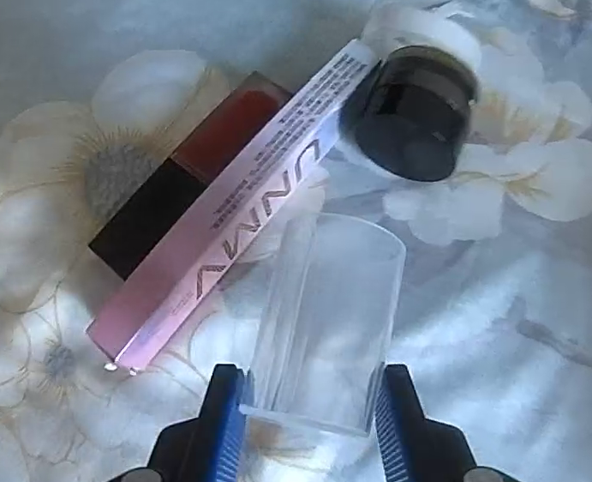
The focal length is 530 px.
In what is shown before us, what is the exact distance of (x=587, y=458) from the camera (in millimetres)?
147

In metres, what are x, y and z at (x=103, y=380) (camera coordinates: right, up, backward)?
(-0.067, -0.049, -0.171)

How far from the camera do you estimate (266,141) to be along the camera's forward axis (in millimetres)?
162

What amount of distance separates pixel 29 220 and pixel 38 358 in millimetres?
55

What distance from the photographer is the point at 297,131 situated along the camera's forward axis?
16.3cm

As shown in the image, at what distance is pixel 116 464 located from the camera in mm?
160

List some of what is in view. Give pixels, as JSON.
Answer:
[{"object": "clear cup", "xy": [328, 324]}, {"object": "pink tube", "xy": [238, 213]}]

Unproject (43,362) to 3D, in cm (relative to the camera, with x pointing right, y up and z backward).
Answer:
(-9.3, -4.5, -17.4)

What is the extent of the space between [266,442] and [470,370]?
0.227 ft

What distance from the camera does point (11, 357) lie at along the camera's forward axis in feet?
0.572

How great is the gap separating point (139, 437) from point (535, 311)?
0.141 metres

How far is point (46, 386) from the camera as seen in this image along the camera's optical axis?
0.172 metres

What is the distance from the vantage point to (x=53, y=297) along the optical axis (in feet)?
0.596

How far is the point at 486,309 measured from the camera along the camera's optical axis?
16.6 centimetres
